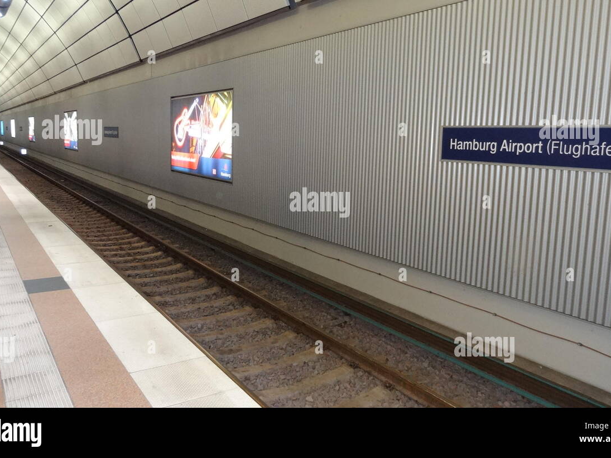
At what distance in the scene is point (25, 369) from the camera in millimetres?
3603

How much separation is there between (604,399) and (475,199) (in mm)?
2132

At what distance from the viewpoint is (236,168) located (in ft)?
31.1

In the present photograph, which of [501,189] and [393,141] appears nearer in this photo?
[501,189]

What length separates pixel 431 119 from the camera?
539 centimetres

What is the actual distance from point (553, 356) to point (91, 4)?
47.3 ft

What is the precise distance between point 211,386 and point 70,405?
0.89m

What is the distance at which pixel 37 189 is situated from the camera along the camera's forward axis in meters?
17.3

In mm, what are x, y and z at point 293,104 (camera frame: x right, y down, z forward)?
(-185, -1998, 7704)

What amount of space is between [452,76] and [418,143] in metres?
0.83

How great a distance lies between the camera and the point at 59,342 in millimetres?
4131

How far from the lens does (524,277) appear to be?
14.9 ft

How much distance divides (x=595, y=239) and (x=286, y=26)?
581 cm

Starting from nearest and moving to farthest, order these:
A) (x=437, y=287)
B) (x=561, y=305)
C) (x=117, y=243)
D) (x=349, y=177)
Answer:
(x=561, y=305) → (x=437, y=287) → (x=349, y=177) → (x=117, y=243)

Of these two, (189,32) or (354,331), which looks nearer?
(354,331)

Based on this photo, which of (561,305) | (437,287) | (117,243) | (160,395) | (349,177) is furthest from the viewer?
(117,243)

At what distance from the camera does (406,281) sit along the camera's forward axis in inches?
237

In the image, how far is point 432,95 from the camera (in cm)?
533

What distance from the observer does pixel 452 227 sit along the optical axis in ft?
17.2

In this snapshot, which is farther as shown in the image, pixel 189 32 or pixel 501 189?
pixel 189 32

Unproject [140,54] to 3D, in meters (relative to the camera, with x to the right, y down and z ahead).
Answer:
(-4.59, -4.87, 13.52)

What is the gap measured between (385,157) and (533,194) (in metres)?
2.09

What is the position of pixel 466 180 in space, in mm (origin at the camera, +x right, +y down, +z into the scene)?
(1708, -516, 5041)
